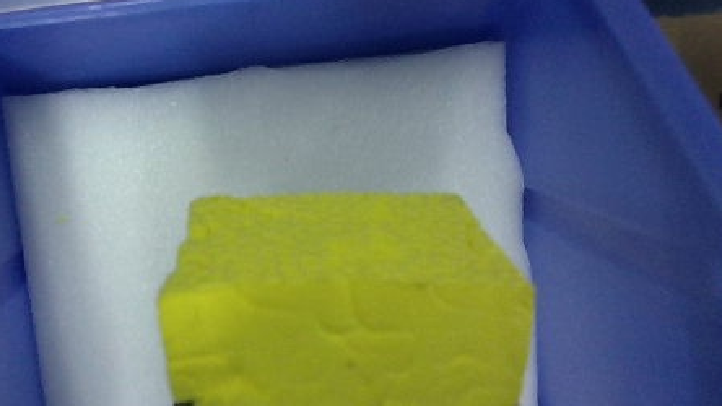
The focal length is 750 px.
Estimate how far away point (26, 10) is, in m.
0.214
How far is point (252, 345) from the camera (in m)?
0.120
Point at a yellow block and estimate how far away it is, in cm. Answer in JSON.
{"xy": [347, 330], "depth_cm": 11.9}
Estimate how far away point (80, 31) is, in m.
0.221
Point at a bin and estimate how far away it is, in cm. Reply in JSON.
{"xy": [651, 226], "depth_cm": 18.3}
